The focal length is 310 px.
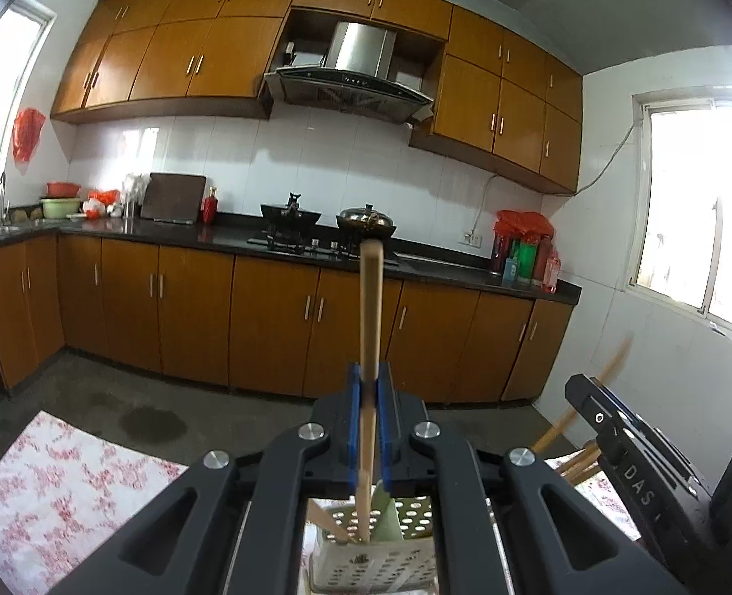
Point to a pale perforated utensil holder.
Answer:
[369,567]

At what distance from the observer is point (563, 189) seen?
65.22 inches

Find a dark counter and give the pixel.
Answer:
[169, 231]

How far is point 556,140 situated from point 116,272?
2642mm

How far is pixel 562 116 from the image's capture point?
147.7cm

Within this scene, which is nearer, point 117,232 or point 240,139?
point 117,232

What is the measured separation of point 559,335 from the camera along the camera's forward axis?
5.438 feet

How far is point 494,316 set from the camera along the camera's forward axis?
1524 mm

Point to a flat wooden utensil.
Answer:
(369, 296)

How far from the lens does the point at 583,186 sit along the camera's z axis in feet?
5.165

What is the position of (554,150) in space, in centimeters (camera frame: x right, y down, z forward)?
(121.4, -94.4, 153.5)

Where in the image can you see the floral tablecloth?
(45, 494)

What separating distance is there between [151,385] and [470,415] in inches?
70.06

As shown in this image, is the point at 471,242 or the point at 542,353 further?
the point at 471,242

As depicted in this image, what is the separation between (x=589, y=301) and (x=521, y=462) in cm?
195.2

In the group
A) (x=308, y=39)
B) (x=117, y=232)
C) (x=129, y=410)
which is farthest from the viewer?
(x=308, y=39)

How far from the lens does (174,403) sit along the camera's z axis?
1204mm

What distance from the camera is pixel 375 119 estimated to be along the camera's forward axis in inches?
66.15

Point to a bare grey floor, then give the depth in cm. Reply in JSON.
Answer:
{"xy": [119, 395], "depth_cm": 108.4}

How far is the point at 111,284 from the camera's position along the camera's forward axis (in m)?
1.130

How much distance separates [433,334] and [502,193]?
3.963 ft

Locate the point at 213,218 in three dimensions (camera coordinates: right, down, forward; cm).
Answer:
(-90.4, -46.8, 162.5)
